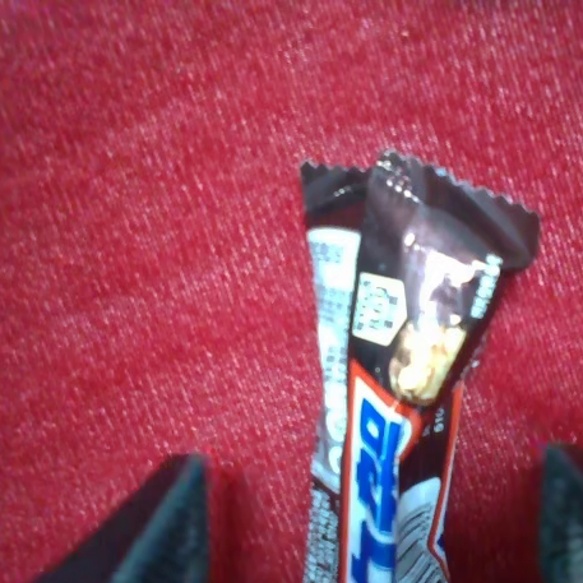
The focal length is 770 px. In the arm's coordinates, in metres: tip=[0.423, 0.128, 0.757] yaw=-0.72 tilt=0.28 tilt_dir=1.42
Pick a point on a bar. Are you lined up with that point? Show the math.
Bar: pixel (402, 422)
Going straight down, the gripper lands at: (362, 499)
Gap right in the image ≈ 0.007 m
Gap up in the image ≈ 0.014 m
Image right, in the arm's axes = (cos(yaw), sin(yaw)) = (cos(-0.72), sin(-0.72)) = (0.752, -0.659)
Image up, in the arm's axes = (-sin(yaw), cos(yaw)) = (0.659, 0.752)
Move = gap right · image right + gap up · image up = 0.007 · (0.752, -0.659) + 0.014 · (0.659, 0.752) = (0.014, 0.006) m
Goal = tip + move = (0.423, 0.128) + (0.014, 0.006) = (0.437, 0.134) m
Length of the move = √(0.014² + 0.006²) = 0.015 m
Lined up (within 0.02 m)? 0.015 < 0.02, so yes
